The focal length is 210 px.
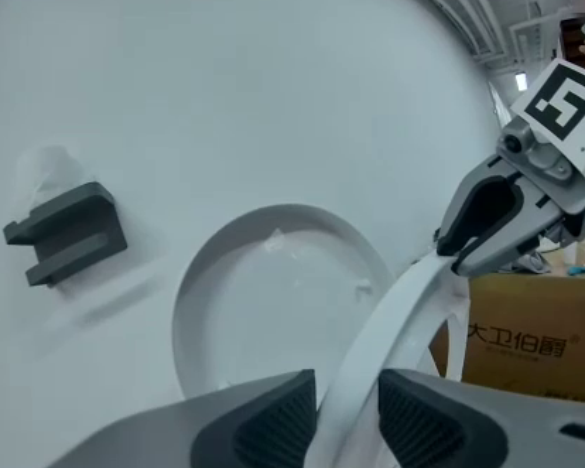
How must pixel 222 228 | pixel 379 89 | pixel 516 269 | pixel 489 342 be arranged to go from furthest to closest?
pixel 379 89
pixel 489 342
pixel 516 269
pixel 222 228

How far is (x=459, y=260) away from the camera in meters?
0.141

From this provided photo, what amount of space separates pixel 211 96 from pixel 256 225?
366mm

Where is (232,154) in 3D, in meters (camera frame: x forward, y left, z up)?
(0.460, 0.130, 0.168)

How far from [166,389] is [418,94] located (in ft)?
4.867

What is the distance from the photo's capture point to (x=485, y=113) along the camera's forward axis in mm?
1764

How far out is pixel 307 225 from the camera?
31.6cm

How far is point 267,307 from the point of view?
26.1 cm

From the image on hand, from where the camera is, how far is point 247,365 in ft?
0.741

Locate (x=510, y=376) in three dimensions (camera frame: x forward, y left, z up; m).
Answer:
(0.380, -0.733, -0.481)

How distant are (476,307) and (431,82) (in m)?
1.356

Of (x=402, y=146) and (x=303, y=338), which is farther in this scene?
(x=402, y=146)

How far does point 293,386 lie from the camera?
0.242ft

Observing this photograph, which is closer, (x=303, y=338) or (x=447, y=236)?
(x=447, y=236)

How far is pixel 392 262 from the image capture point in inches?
26.36

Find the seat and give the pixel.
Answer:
(370, 337)

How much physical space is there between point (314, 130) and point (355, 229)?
14.41 inches

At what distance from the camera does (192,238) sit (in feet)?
1.344
